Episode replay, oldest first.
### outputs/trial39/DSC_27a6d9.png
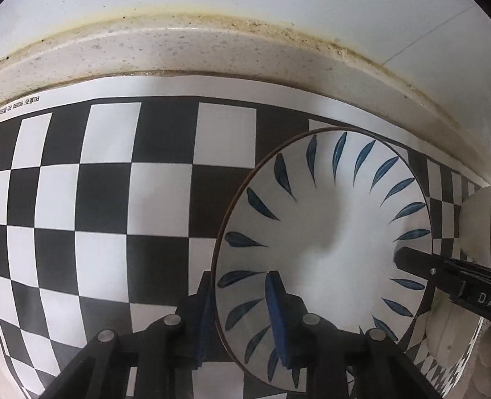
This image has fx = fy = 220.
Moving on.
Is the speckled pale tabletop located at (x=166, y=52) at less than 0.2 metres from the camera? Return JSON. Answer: {"result": true}
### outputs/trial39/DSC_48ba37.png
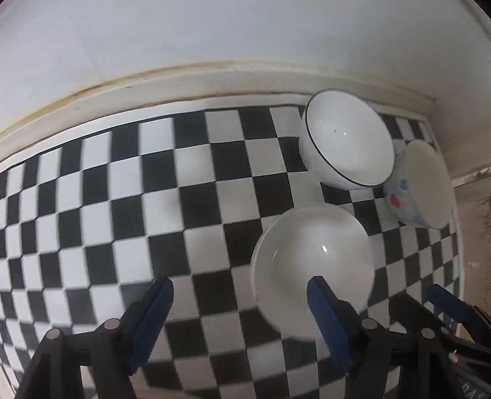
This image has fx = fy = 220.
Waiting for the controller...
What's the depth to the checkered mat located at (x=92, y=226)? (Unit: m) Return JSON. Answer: {"result_m": 0.194}
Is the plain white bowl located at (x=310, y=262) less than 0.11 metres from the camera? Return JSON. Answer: {"result": false}
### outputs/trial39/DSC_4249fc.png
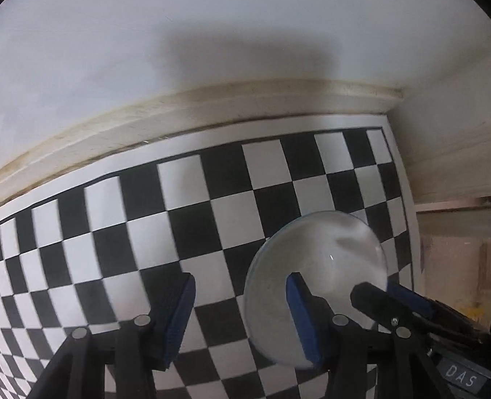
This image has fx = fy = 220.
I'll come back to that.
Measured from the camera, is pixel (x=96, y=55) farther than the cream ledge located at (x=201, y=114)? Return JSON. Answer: {"result": false}
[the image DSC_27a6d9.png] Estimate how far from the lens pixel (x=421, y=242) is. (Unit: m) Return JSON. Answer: {"result_m": 0.148}
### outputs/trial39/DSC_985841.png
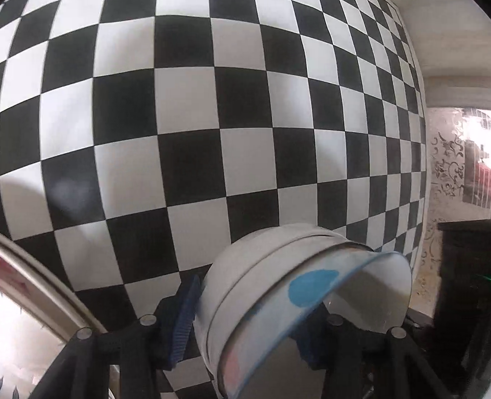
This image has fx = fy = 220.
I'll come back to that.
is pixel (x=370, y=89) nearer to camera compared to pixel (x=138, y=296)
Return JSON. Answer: {"result": false}
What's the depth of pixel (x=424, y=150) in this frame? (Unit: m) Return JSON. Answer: {"result_m": 0.274}
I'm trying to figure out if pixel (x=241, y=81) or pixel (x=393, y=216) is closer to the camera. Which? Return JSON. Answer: {"result": "pixel (x=241, y=81)"}
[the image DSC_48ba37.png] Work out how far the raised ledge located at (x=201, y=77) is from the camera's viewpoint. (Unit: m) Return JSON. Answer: {"result_m": 0.232}
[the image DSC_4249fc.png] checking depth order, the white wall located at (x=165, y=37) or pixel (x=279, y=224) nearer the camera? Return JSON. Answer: {"result": "white wall located at (x=165, y=37)"}
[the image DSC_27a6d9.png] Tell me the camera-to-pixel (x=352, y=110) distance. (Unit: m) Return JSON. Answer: {"result_m": 0.179}
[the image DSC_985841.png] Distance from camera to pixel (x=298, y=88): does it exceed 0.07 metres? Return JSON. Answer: {"result": true}
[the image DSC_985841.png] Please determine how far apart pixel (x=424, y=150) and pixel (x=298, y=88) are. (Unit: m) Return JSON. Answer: {"result_m": 0.282}
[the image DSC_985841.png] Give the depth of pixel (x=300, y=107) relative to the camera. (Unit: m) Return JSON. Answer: {"result_m": 0.158}
